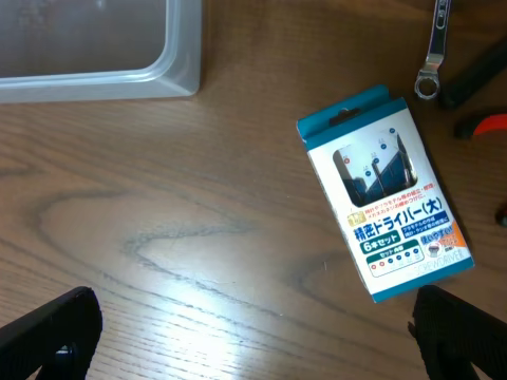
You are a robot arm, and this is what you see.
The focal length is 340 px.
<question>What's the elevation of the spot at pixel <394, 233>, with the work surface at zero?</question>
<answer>It's 24 mm up.</answer>
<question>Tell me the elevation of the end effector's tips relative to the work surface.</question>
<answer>The drop is 185 mm.</answer>
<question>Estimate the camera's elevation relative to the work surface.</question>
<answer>It's 277 mm up.</answer>
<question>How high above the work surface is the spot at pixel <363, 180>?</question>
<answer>It's 21 mm up.</answer>
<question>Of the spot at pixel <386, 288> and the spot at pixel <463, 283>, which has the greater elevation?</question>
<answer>The spot at pixel <386, 288> is higher.</answer>
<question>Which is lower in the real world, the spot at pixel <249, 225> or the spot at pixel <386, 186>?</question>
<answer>It's the spot at pixel <249, 225>.</answer>
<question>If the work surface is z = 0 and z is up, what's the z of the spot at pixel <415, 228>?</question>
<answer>Its height is 24 mm.</answer>
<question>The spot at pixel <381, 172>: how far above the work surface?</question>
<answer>Its height is 21 mm.</answer>
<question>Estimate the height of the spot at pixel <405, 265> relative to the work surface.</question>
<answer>It's 23 mm up.</answer>
